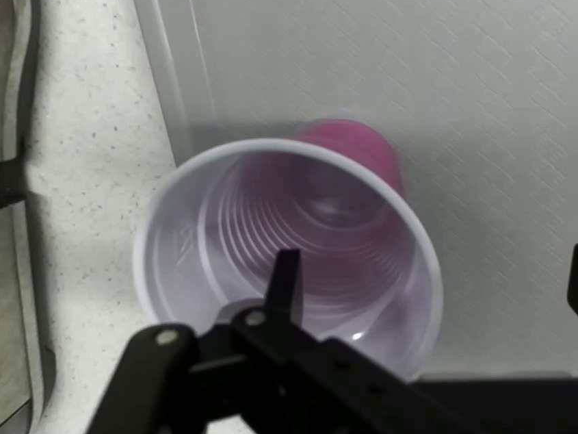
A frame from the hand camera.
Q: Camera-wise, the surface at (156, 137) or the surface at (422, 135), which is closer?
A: The surface at (422, 135).
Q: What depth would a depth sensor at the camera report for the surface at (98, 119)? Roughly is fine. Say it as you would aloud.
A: Eleven inches.
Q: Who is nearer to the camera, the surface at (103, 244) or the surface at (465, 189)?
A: The surface at (465, 189).
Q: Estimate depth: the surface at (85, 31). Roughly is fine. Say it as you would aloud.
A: Ten inches.
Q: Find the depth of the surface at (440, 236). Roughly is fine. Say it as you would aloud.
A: Ten inches.
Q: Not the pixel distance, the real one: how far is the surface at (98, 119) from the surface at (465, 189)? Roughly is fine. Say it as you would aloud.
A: Eight inches.
